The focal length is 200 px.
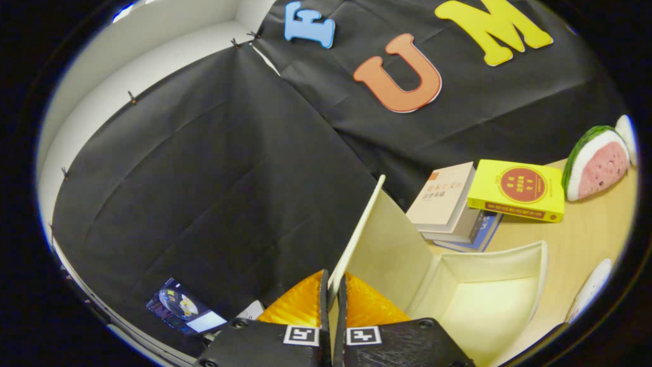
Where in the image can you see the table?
(585,235)

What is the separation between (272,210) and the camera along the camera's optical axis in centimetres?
83.5

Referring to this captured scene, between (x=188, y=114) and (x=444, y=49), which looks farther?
(x=188, y=114)

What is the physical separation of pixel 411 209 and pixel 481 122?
0.446 metres

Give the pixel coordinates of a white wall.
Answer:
(138, 72)

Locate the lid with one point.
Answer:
(371, 228)

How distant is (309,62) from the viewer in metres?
0.846

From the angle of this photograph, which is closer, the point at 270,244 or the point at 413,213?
the point at 413,213

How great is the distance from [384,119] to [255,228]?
2.505ft

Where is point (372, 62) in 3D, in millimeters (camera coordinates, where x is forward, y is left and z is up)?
(660, -179, 563)

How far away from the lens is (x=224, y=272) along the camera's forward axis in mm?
723

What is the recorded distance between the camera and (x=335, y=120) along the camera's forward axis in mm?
965

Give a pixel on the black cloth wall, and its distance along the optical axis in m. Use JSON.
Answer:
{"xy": [233, 172], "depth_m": 0.809}

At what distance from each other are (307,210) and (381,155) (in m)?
0.448

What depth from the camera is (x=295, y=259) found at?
82.5 cm

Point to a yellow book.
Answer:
[519, 190]

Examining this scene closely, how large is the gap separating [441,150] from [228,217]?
93.0cm

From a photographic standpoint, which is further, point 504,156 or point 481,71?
point 504,156

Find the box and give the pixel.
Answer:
(484, 298)

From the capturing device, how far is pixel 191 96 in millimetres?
775

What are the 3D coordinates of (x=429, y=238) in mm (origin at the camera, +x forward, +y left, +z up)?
(498, -288, -178)

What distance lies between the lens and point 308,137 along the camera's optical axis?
3.029 feet

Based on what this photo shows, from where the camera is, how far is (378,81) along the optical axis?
70.6cm
